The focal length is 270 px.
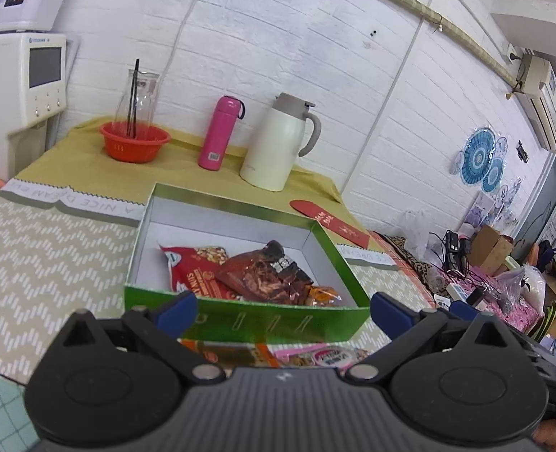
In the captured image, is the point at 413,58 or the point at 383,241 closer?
the point at 413,58

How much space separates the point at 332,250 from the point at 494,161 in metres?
1.33

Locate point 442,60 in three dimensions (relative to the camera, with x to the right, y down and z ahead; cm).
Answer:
(60.6, -62.5, 72.1)

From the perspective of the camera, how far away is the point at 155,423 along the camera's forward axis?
0.04 meters

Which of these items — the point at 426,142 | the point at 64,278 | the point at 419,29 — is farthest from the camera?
the point at 426,142

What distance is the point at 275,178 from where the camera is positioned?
2.322 ft

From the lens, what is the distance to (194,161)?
69.0 centimetres

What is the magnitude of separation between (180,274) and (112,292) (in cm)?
8.8

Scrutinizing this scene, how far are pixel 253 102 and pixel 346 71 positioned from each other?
0.30m

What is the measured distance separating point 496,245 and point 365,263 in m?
1.20

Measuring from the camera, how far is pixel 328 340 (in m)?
0.31

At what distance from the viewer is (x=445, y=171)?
39.87 inches

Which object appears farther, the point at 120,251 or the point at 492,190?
the point at 492,190

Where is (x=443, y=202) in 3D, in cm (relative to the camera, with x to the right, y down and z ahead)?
(79.0, -11.5, 110.8)

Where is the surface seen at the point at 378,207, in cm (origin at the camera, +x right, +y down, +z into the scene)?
(40.0, -7.4, 101.4)

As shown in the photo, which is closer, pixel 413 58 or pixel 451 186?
pixel 413 58

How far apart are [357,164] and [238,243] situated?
24.17 inches

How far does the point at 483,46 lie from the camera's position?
2.298 ft

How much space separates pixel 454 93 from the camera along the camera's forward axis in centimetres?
80.9

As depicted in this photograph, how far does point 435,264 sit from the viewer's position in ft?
3.15

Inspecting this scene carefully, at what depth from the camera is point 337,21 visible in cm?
60.4

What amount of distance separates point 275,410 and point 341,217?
0.73m

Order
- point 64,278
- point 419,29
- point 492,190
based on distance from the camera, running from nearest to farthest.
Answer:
point 64,278 < point 419,29 < point 492,190
